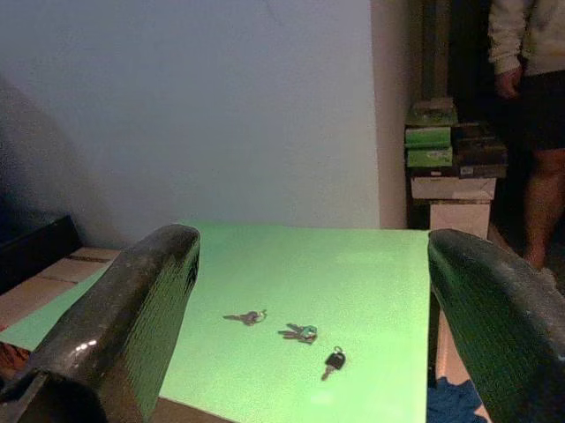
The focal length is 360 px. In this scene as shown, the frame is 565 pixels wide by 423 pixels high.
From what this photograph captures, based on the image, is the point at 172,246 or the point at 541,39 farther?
the point at 541,39

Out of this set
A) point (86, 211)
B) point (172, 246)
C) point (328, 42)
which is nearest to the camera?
point (172, 246)

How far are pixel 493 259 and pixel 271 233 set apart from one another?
26.24 inches

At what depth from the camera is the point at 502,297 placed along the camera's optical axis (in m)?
0.069

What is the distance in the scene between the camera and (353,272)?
573 mm

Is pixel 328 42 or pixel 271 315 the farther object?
pixel 328 42

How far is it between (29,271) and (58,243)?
9.6 centimetres

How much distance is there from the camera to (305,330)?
0.459 m

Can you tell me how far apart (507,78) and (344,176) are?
30.02 inches

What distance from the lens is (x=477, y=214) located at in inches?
40.54

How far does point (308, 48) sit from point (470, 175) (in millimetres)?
646

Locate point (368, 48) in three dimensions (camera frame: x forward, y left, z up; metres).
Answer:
(0.575, -0.131, 0.268)

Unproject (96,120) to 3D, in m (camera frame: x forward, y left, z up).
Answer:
(0.826, 0.443, 0.217)

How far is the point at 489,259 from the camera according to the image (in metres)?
0.077

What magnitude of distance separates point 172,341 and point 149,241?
25 mm

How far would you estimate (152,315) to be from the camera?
0.228 feet

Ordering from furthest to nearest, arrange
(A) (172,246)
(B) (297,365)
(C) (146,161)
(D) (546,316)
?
(C) (146,161) > (B) (297,365) > (A) (172,246) > (D) (546,316)

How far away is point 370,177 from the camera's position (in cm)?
66.6

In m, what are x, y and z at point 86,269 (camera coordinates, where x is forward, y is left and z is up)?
(0.876, 0.494, -0.137)

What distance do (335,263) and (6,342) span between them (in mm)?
503

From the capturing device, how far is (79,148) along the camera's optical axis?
0.875 meters

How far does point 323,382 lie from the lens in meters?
0.386
